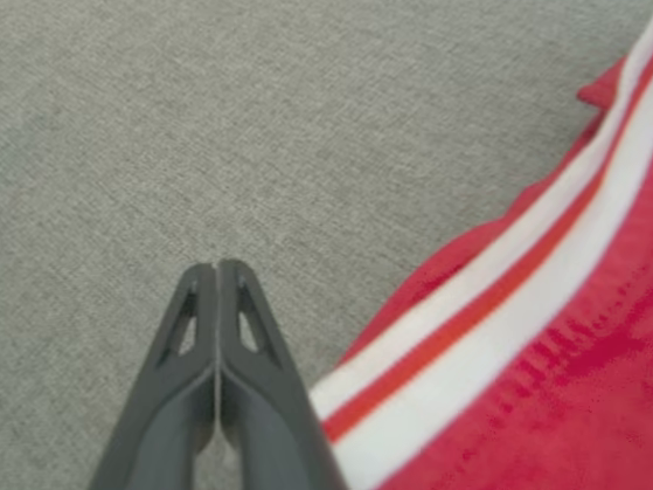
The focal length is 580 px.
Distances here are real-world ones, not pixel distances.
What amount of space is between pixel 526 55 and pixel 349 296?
10.0 cm

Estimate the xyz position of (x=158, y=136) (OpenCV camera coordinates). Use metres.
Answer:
(-0.052, -0.034, 0.172)

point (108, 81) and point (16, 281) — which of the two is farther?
point (108, 81)

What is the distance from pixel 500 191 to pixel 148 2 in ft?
0.489

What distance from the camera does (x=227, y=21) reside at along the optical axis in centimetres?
20.4

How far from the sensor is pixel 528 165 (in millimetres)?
161

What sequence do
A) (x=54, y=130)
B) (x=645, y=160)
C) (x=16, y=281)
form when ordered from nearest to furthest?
1. (x=645, y=160)
2. (x=16, y=281)
3. (x=54, y=130)

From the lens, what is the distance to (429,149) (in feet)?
0.542

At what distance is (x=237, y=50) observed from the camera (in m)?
0.194

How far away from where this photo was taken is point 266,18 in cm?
20.4

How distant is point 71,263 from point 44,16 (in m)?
0.126

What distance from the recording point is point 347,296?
140 mm

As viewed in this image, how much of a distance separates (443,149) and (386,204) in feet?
0.081

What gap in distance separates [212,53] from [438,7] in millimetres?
78

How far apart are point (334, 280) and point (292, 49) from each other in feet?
0.294

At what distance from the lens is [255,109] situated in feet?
0.580

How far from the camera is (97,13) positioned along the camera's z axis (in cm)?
21.2

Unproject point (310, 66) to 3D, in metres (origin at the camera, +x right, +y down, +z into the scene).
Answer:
(-0.005, -0.058, 0.188)

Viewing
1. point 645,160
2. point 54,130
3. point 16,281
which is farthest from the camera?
point 54,130

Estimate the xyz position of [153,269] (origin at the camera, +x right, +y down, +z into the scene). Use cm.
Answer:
(-4.5, 0.7, 14.6)

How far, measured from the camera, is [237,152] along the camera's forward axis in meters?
0.167

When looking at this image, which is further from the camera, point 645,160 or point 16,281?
point 16,281
